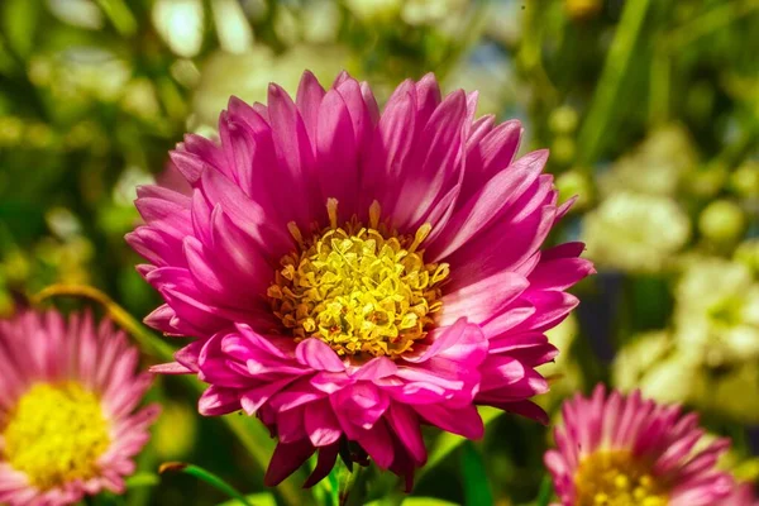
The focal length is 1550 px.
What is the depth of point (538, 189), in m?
0.184
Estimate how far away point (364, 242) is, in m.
0.208
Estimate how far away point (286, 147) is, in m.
0.188
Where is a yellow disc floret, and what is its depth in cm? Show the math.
Location: (358, 287)
Edge pixels: (275, 281), (440, 292)
Size in the image = √((440 - 275)² + (292 - 281)²) = 165 px
Physical size ≈ 2.2 cm
Distance from the camera = focal length · physical size / size in the image = 1550 · 2.2 / 165 = 20.7 cm
